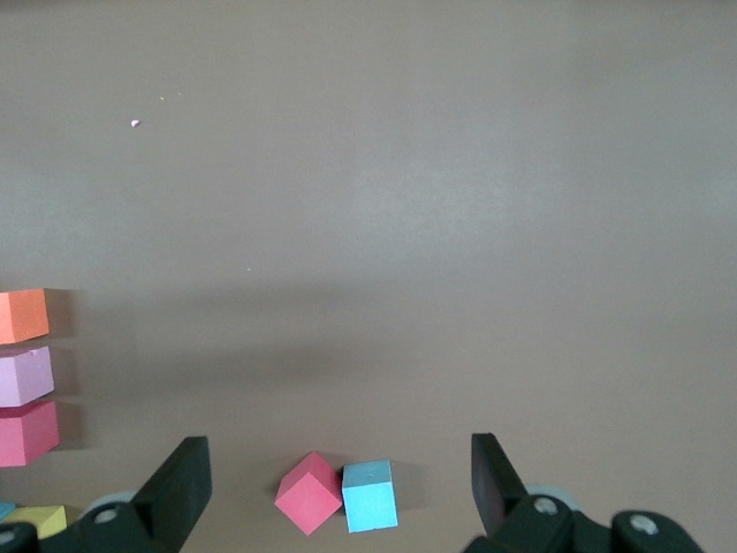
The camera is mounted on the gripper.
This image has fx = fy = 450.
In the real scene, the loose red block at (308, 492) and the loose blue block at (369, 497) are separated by 75 mm, point to point.
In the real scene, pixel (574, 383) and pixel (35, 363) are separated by 693 mm, point to point.
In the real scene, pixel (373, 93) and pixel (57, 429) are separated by 598 mm, point to point.
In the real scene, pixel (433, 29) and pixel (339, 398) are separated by 486 mm, point to point.
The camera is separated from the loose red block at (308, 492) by 541 mm.
